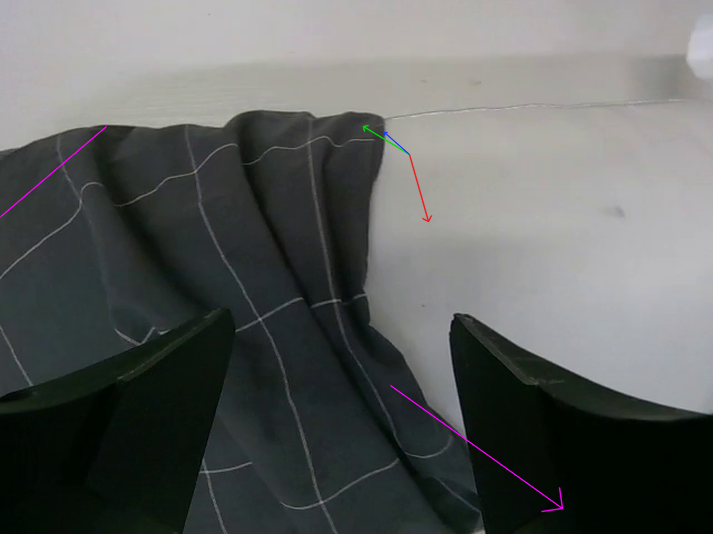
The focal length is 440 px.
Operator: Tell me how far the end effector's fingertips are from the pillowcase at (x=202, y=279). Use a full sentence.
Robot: Measured from the fingertips, the pillowcase at (x=202, y=279) is 0.107 m away.
